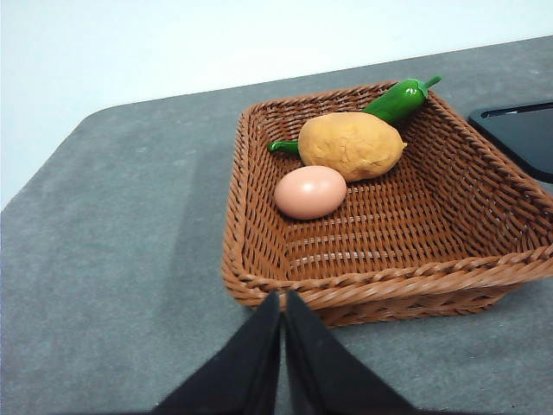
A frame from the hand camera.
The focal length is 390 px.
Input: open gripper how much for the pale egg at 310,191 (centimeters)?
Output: 5.9 centimeters
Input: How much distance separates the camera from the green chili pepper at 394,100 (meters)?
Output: 0.381 meters
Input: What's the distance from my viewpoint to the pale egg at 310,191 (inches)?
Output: 12.2 inches
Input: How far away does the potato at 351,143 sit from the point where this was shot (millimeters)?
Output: 333 millimeters
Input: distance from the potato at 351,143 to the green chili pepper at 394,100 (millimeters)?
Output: 85 millimeters
